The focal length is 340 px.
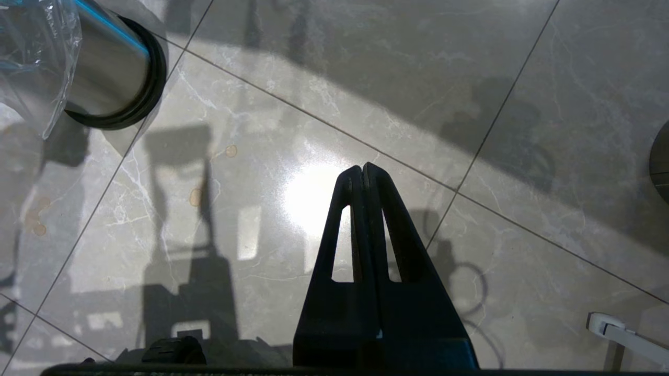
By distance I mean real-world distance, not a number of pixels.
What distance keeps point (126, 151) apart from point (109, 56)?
0.185 metres

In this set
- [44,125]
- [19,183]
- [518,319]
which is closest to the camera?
[44,125]

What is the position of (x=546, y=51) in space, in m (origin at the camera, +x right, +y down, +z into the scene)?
(0.384, -0.258, 0.608)

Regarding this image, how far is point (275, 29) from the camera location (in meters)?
0.645

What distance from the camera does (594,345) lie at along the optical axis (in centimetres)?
58.1

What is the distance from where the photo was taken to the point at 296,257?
0.620 metres

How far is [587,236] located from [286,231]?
0.540 m

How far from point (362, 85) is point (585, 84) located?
0.403 metres

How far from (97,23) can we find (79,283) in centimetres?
47.5

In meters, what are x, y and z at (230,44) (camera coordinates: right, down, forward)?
(-0.208, -0.287, 0.648)

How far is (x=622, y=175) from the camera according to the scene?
59.3 cm

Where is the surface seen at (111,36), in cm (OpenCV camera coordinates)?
(-36.8, -25.2, 53.7)

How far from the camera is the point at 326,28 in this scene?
63.9 cm

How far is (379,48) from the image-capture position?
631 millimetres

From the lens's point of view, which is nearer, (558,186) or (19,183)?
(558,186)

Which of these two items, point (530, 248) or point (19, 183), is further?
point (19, 183)

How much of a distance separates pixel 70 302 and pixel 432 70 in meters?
0.822

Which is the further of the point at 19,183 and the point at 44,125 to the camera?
the point at 19,183

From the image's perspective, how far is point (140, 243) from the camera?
63.9 centimetres

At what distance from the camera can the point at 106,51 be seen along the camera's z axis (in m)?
0.527

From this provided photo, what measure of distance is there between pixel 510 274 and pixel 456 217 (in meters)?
0.137

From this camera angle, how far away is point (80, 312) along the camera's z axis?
2.097 ft

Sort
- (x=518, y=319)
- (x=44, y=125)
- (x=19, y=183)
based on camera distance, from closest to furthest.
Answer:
(x=44, y=125), (x=518, y=319), (x=19, y=183)
